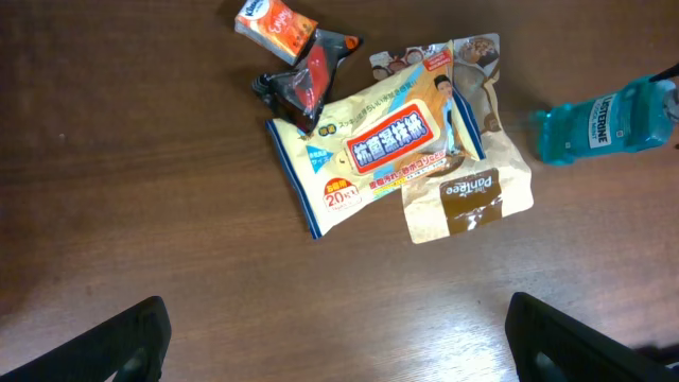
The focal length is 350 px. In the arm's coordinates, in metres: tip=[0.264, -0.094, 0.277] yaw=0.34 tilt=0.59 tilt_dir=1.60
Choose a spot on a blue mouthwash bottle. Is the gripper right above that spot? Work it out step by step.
Blue mouthwash bottle: pixel (623, 121)
Spot straight below the gripper: (285, 247)
Gap right in the picture ≈ 0.336 m
Gap up in the picture ≈ 0.134 m
Picture right, in the arm's axes = (cos(yaw), sin(yaw)) = (cos(0.34), sin(0.34)) = (0.943, 0.333)
Picture up, in the arm's axes = (-sin(yaw), cos(yaw)) = (-0.333, 0.943)
Move = gap right × picture right + gap up × picture up = 0.336 × (0.943, 0.333) + 0.134 × (-0.333, 0.943) = (0.272, 0.238) m
New position = tip + move = (0.264, -0.094) + (0.272, 0.238) = (0.536, 0.144) m
Distance to move = √(0.272² + 0.238²) = 0.361 m
Lined up (within 0.02 m)? 0.361 ≥ 0.02, so no
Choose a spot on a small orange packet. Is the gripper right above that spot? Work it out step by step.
Small orange packet: pixel (274, 27)
Spot straight below the gripper: (285, 247)
Gap right in the picture ≈ -0.020 m
Gap up in the picture ≈ 0.230 m
Picture right, in the arm's axes = (cos(yaw), sin(yaw)) = (cos(0.34), sin(0.34)) = (0.943, 0.333)
Picture up, in the arm's axes = (-sin(yaw), cos(yaw)) = (-0.333, 0.943)
Move = gap right × picture right + gap up × picture up = -0.020 × (0.943, 0.333) + 0.230 × (-0.333, 0.943) = (-0.095, 0.210) m
New position = tip + move = (0.264, -0.094) + (-0.095, 0.210) = (0.169, 0.116) m
Distance to move = √((-0.095)² + 0.210²) = 0.230 m
Lined up (within 0.02 m)? 0.230 ≥ 0.02, so no
